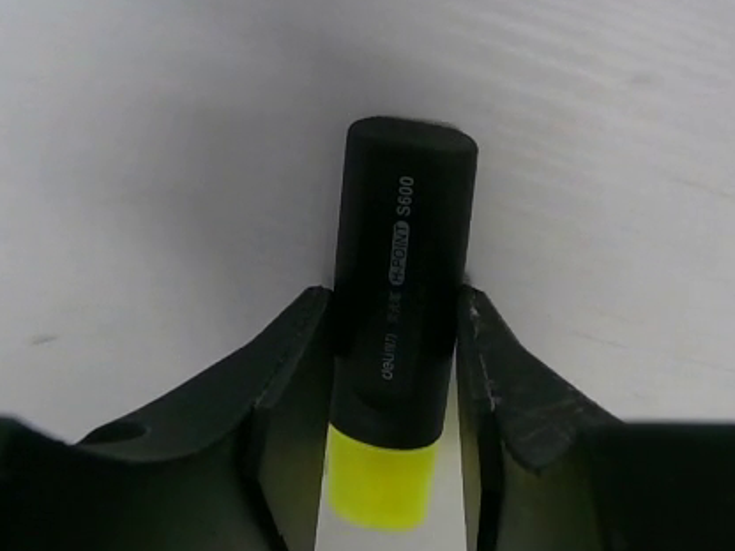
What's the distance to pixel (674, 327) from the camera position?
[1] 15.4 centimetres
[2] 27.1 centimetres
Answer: [1] 15.4 centimetres
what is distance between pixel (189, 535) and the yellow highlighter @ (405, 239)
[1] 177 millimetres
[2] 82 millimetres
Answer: [2] 82 millimetres
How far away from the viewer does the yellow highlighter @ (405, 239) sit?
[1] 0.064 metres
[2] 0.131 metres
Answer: [2] 0.131 metres
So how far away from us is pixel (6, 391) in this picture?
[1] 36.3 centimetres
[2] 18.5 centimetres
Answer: [2] 18.5 centimetres
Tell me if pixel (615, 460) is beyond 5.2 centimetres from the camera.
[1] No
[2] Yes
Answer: [1] No
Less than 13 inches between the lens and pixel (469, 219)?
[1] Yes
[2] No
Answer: [1] Yes
